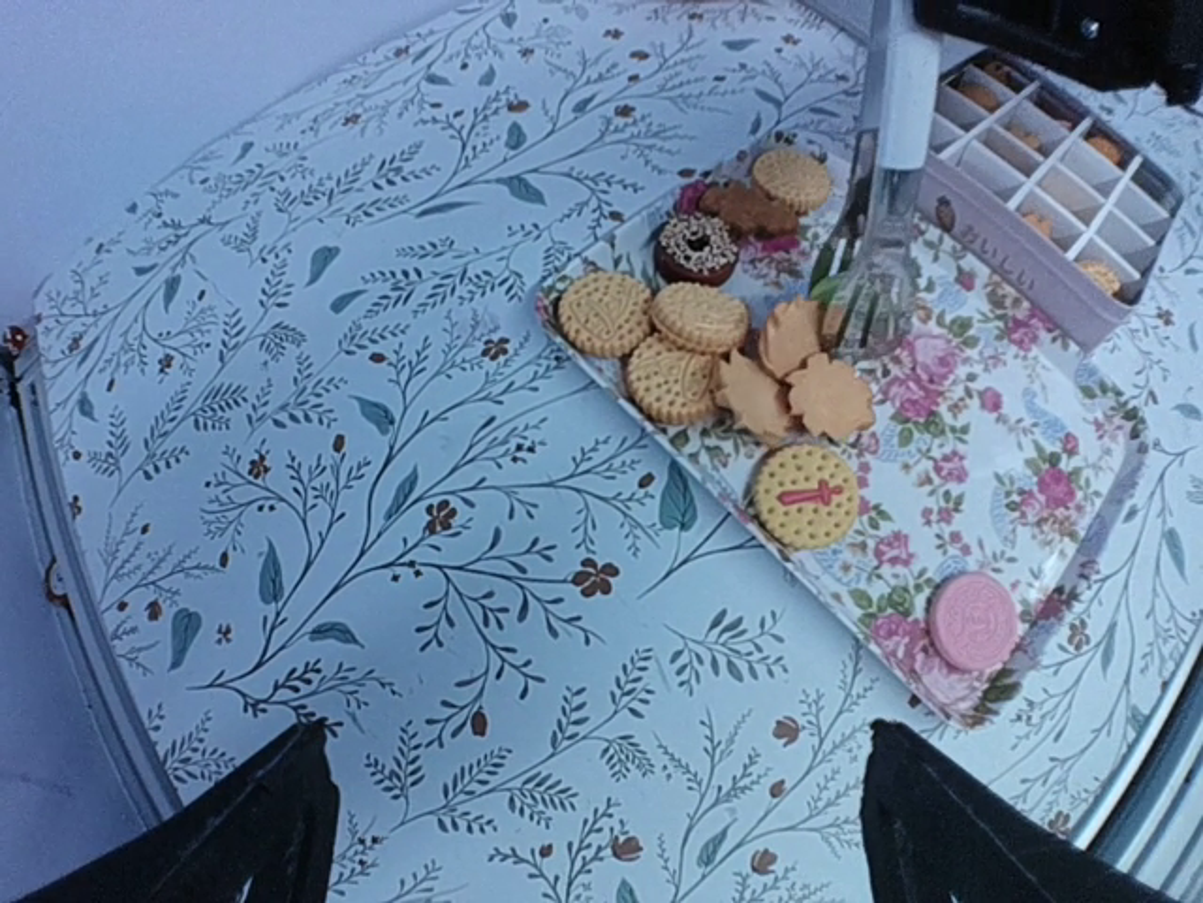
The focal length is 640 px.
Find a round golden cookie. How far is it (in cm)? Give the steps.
Pixel: (803, 490)
Opposite edges: (805, 446), (805, 548)
Size in the image = 548 − 446 = 102 px
Real size ≈ 4.6 cm
Depth = focal length × real size ÷ size in the image = 640 × 4.6 ÷ 102 = 28.9 cm
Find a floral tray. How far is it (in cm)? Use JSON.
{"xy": [1000, 459], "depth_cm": 27.6}
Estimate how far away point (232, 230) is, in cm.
37.3
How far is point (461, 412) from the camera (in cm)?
30.6
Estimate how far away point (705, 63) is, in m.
0.41
